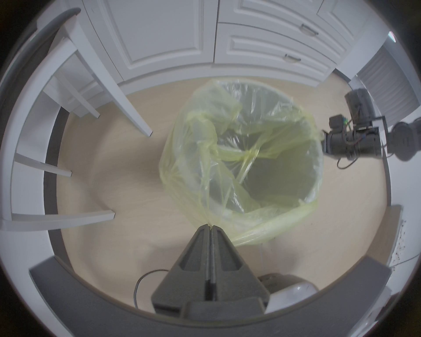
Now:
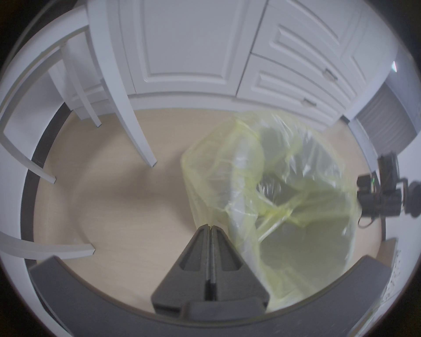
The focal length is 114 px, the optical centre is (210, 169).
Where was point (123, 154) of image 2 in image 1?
[125, 132]
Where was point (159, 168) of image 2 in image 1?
[155, 136]
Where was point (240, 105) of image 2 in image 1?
[221, 69]
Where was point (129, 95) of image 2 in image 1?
[118, 84]
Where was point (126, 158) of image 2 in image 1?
[128, 135]
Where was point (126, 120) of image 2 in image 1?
[121, 103]
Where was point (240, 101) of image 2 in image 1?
[219, 66]
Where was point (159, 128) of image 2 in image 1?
[151, 105]
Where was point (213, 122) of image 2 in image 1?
[197, 90]
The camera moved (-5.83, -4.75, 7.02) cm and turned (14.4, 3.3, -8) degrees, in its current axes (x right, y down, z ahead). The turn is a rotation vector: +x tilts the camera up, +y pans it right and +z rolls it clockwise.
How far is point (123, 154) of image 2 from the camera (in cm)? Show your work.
Same point in image 1: (125, 132)
Lens distortion: too large to triangulate
Depth ≈ 32.6 cm
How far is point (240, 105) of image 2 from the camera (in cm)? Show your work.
Same point in image 1: (221, 69)
Lens distortion: too large to triangulate
Depth ≈ 47.0 cm
